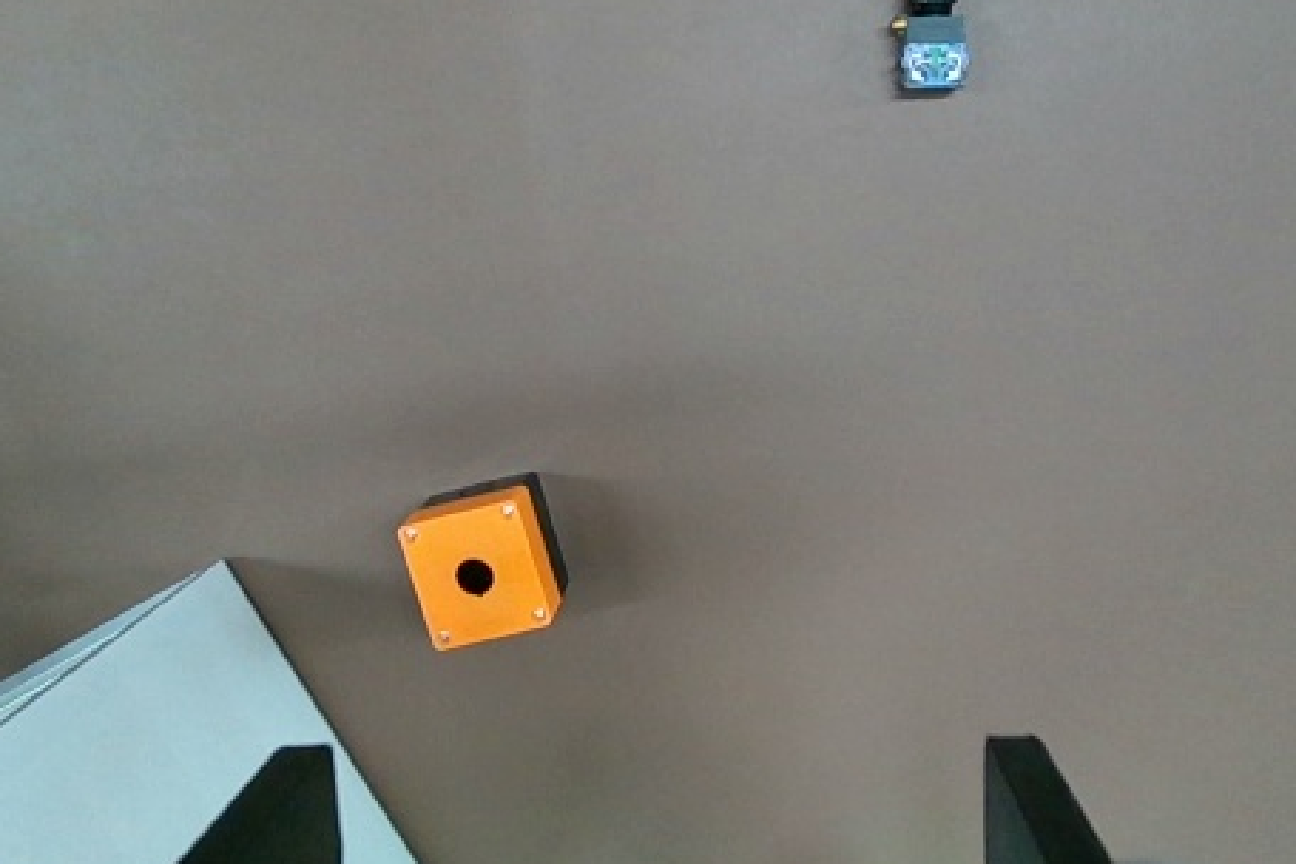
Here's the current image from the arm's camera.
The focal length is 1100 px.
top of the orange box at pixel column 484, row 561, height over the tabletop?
6.3 cm.
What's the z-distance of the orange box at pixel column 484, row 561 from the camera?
62.6 cm.
